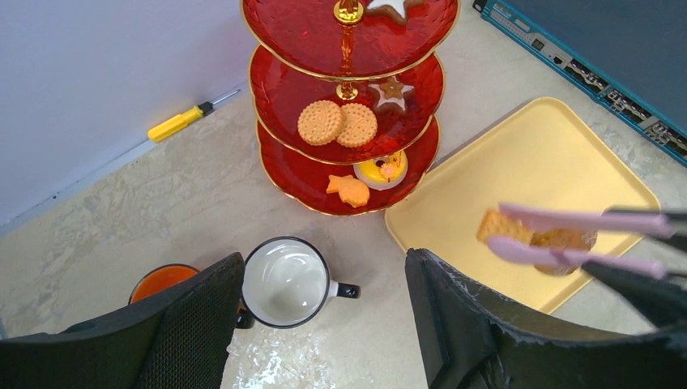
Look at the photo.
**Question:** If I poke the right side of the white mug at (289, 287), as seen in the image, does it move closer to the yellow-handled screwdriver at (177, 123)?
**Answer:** Yes

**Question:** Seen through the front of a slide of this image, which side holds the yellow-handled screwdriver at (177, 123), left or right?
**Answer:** Left

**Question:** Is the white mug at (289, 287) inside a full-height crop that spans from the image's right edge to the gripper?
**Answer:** No

